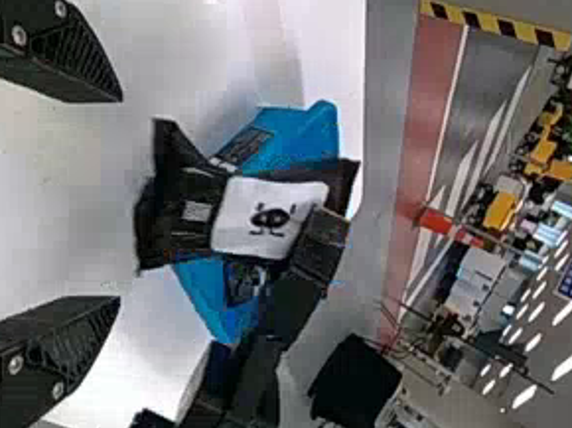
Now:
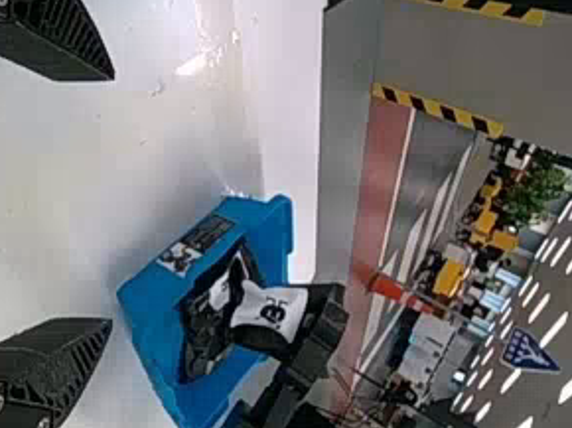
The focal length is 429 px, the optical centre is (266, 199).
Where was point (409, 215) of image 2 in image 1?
[458, 148]
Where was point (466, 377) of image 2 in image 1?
[515, 310]
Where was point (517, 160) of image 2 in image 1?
out of view
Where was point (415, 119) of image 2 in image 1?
[467, 42]
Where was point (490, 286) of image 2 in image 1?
[544, 219]
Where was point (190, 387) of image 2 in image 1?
[235, 310]
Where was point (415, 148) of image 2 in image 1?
[466, 73]
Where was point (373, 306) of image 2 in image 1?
[420, 241]
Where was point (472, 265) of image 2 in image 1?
[526, 197]
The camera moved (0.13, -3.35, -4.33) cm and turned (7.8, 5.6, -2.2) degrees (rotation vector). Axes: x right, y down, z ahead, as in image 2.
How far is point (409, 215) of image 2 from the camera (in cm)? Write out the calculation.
Same point in image 1: (458, 148)
Lens distortion: small
Corrected for the turn = (458, 148) rotated by (-7.8, -5.6, 2.2) degrees = (409, 214)
Shift in y = 214 - 215 = -1 px, too small to triangulate
Depth by eye ≈ 487.4 cm
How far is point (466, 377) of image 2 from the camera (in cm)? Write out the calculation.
Same point in image 1: (515, 310)
Lens distortion: small
Corrected for the turn = (515, 310) rotated by (-7.8, -5.6, 2.2) degrees = (466, 376)
Shift in y = 376 - 377 = -1 px, too small to triangulate
Depth by eye ≈ 676.0 cm
